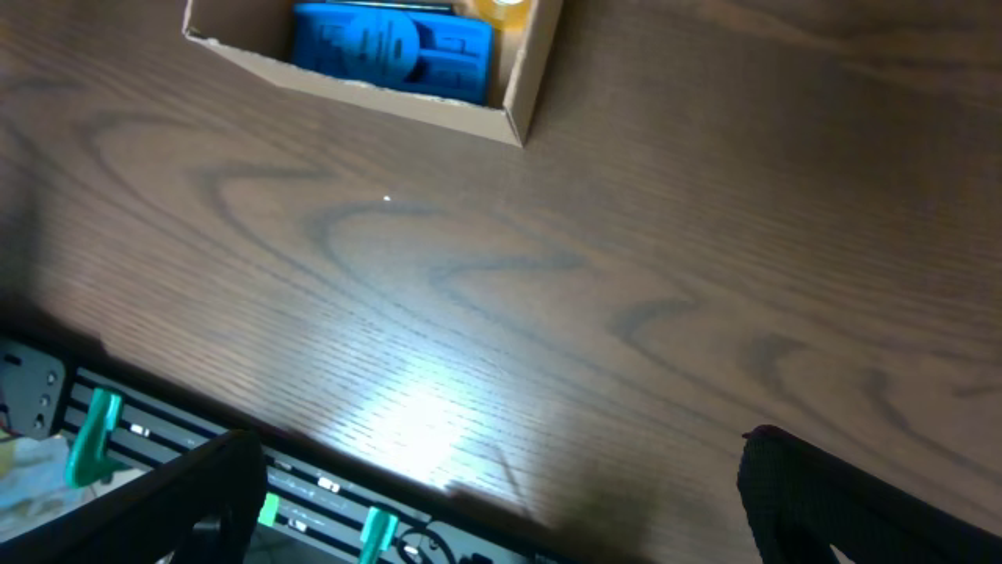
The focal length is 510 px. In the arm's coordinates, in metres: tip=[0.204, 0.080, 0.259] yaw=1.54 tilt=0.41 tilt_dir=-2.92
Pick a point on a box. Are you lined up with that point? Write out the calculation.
Box: at (241, 28)
Where the gripper would land: (539, 315)
Error right in the picture ≈ -0.187 m
Error up in the picture ≈ 0.183 m
Picture right, in the arm's axes = (cos(yaw), sin(yaw)) = (cos(1.54), sin(1.54)) = (0.031, 1.000)
Picture up, in the arm's axes = (-sin(yaw), cos(yaw)) = (-1.000, 0.031)
Move = error right × picture right + error up × picture up = -0.187 × (0.031, 1.000) + 0.183 × (-1.000, 0.031) = (-0.189, -0.181) m
Target = tip + move = (0.204, 0.080) + (-0.189, -0.181) = (0.015, -0.101) m
Length of the move = √((-0.189)² + (-0.181)²) = 0.262 m
Lined up (within 0.02 m)? 0.262 ≥ 0.02, so no
